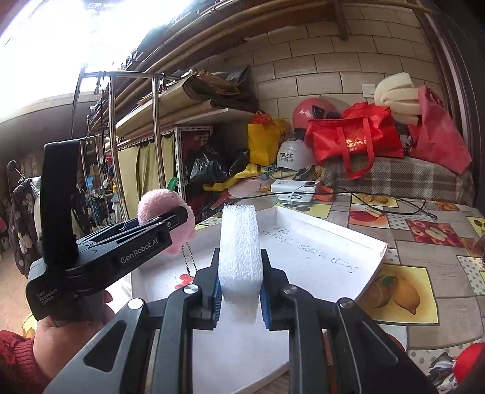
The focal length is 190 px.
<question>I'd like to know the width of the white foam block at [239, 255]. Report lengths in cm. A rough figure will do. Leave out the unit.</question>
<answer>2</answer>
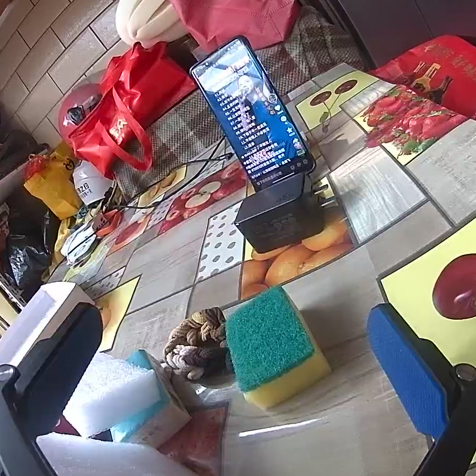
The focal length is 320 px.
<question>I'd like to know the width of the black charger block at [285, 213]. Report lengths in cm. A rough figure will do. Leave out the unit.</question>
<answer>7</answer>
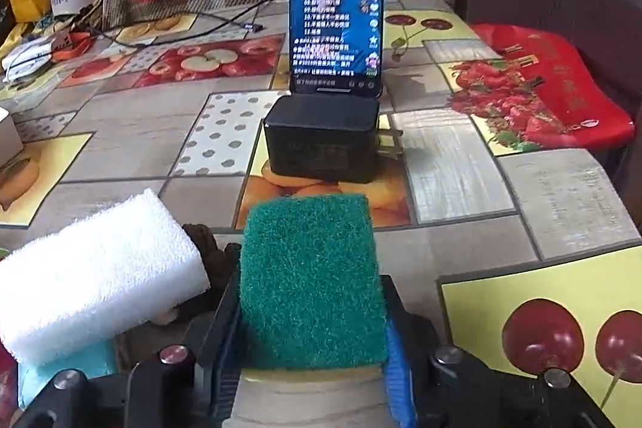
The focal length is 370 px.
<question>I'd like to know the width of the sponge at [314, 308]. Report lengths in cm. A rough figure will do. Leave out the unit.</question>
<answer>4</answer>
